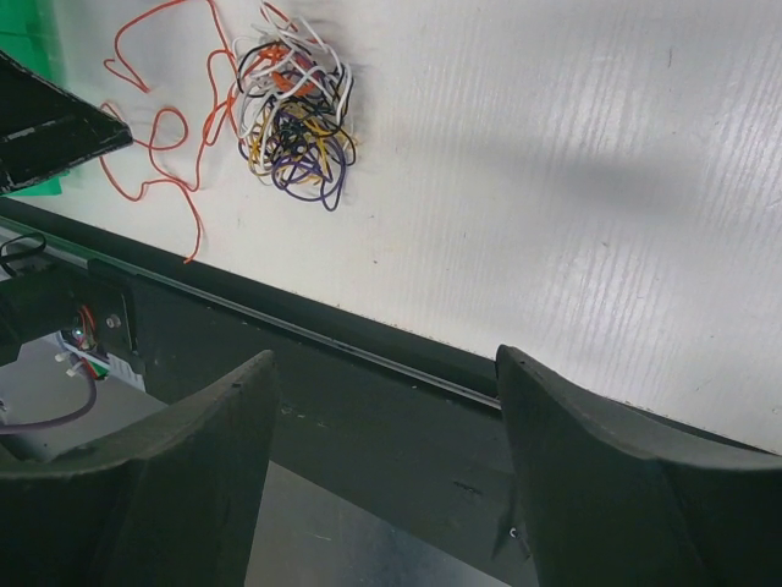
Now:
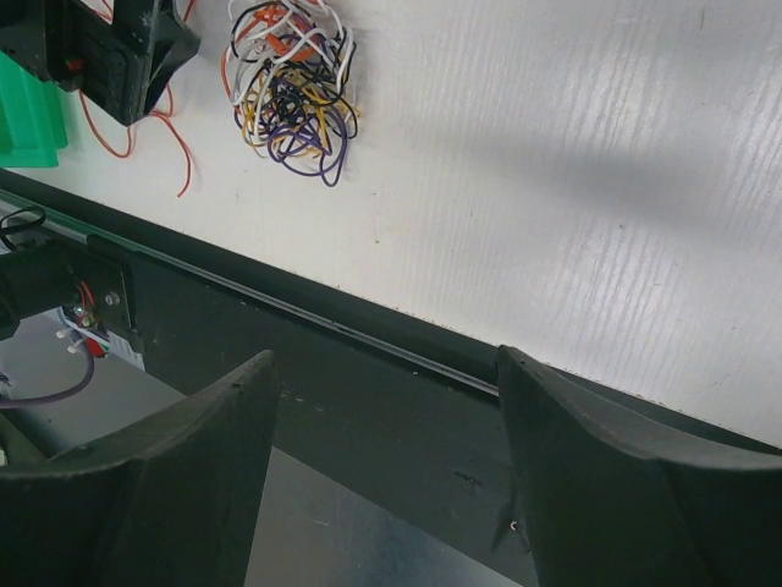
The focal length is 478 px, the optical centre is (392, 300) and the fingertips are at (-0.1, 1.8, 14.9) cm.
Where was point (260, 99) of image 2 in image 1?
[265, 132]
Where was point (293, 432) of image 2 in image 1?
[295, 448]
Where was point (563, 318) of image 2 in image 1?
[554, 331]
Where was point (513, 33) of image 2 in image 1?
[500, 69]
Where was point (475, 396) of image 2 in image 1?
[474, 408]
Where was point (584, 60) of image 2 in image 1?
[566, 94]
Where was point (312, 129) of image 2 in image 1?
[313, 158]
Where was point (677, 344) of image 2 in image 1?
[661, 353]
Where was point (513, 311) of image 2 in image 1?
[507, 326]
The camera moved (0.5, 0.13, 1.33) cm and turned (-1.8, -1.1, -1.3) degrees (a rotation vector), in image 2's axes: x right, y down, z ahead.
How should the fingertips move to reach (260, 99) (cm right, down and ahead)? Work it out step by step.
Match in image 1: (265, 132)
Lens distortion: small
With the camera's turn undone = (265, 132) rotated by (1.8, 1.1, 1.3) degrees = (277, 113)
Disparity in x = 277 - 260 = 17 px
Pixels from centre = 277 - 392 = -115 px
Depth = (focal length × move right - pixels from centre × move ahead) / disparity = (478 × 0.5 - (-115) × 1.33) / 17 = (239 - (-152.95)) / 17 = 391.95 / 17 = 23.1 cm
Right of the camera = (x - centre x) × depth / focal length = (260 - 392) × 23.1 / 478 = -6.4 cm
Down from the camera = (y - centre y) × depth / focal length = (99 - 300) × 23.1 / 478 = -9.7 cm
Offset = (right, down, depth) - fingertips = (-6.4, -9.7, 23.1) - (-0.1, 1.8, 14.9) = (-6.3, -11.5, 8.2) cm
Would closing now pinch that exact spot? no
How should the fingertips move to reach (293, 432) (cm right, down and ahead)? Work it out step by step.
Match in image 1: (295, 448)
Lens distortion: small
With the camera's turn undone = (295, 448) rotated by (1.8, 1.1, 1.3) degrees = (302, 429)
Disparity in x = 302 - 293 = 9 px, too small to triangulate
Depth ≈ 38.8 cm
Right of the camera = (x - centre x) × depth / focal length = (293 - 392) × 38.8 / 478 = -8.0 cm
Down from the camera = (y - centre y) × depth / focal length = (432 - 300) × 38.8 / 478 = 10.7 cm
Offset = (right, down, depth) - fingertips = (-8.0, 10.7, 38.8) - (-0.1, 1.8, 14.9) = (-7.9, 8.9, 23.9) cm
Would closing now pinch that exact spot? no
